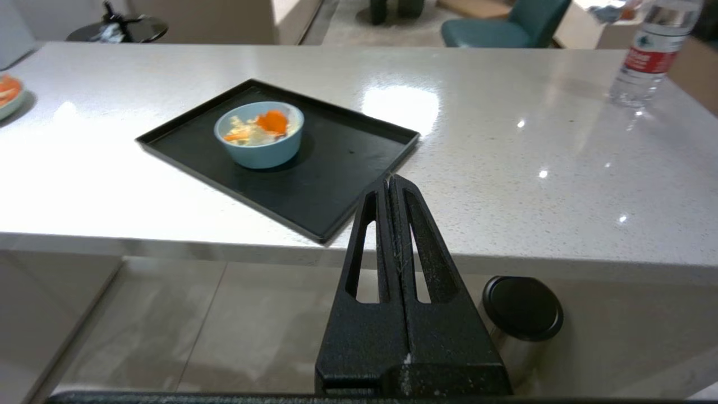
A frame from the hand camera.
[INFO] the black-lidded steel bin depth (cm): 91
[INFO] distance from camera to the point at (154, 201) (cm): 42
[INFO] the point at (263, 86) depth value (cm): 61
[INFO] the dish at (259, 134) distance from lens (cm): 49
